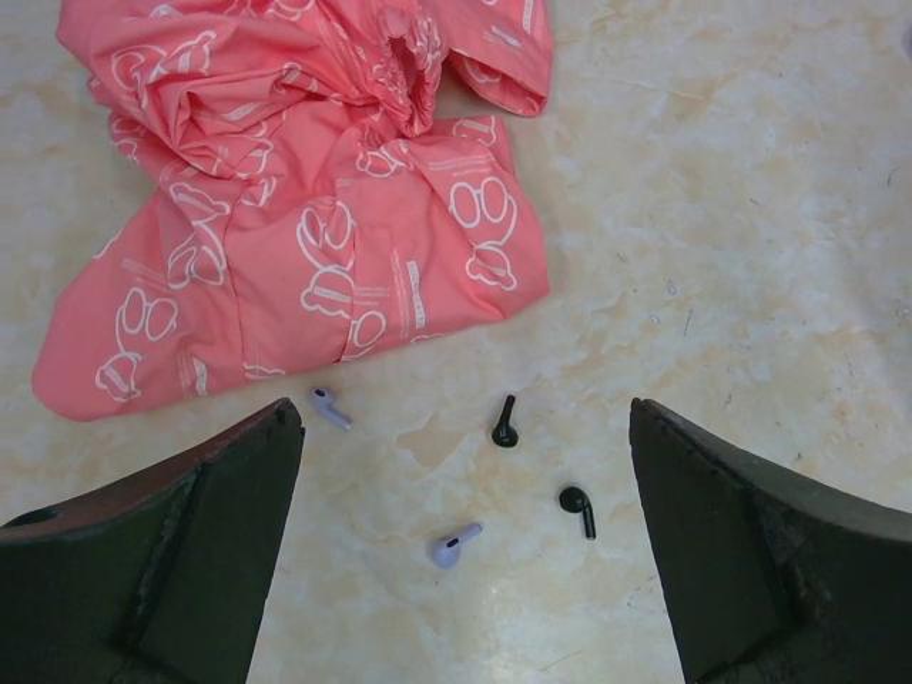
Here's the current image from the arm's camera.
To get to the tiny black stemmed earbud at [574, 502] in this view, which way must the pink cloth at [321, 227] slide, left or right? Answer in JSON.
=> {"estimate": "right"}
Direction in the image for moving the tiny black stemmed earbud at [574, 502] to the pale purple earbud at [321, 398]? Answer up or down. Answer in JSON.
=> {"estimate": "up"}
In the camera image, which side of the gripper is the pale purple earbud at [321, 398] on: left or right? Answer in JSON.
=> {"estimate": "left"}
